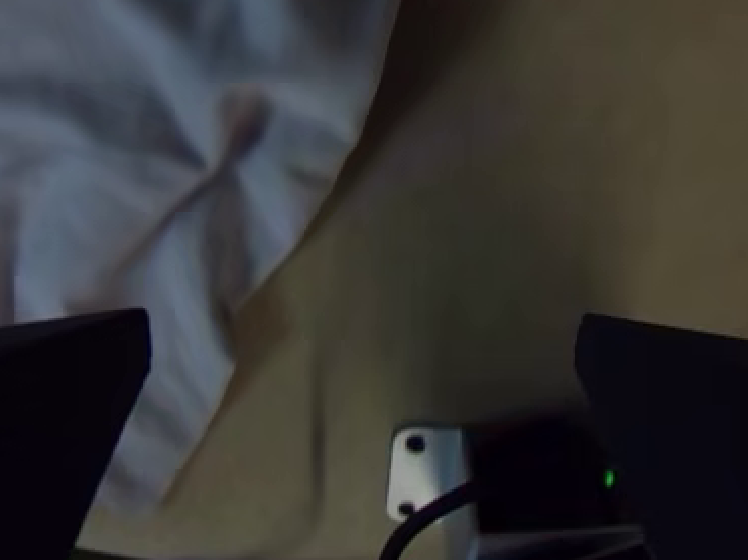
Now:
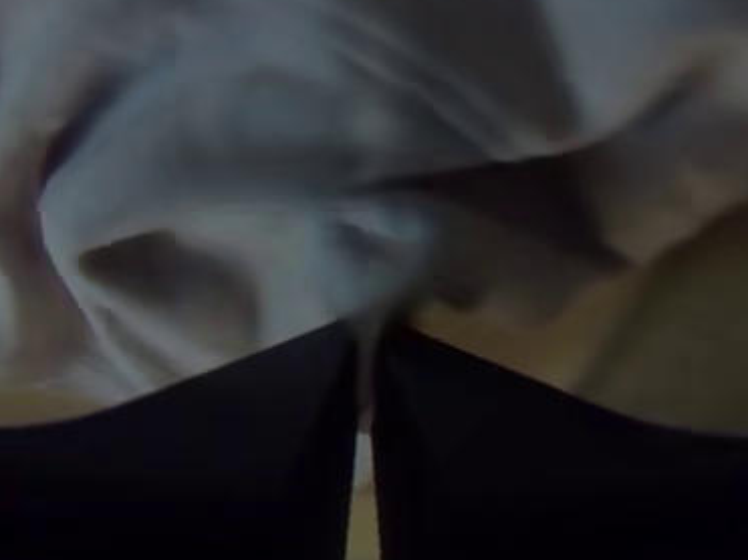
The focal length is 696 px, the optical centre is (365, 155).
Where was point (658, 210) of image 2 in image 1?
[280, 195]
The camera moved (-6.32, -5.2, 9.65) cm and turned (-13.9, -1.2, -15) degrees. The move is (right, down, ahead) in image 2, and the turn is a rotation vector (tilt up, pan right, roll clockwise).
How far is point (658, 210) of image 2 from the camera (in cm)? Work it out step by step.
Match in image 1: (280, 195)
Lens distortion: too large to triangulate
Depth by eye ~ 10.3 cm
